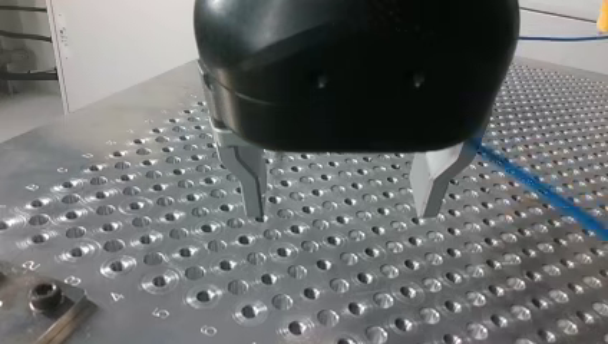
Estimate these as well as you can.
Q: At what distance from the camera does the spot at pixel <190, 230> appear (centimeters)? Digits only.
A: 21.4
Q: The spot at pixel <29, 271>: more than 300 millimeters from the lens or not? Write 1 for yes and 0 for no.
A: 0
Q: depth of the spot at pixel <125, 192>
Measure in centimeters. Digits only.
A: 23.3
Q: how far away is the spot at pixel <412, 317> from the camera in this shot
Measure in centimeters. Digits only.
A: 18.6
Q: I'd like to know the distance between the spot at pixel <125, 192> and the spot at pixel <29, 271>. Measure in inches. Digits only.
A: 2.8
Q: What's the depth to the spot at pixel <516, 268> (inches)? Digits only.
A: 8.8
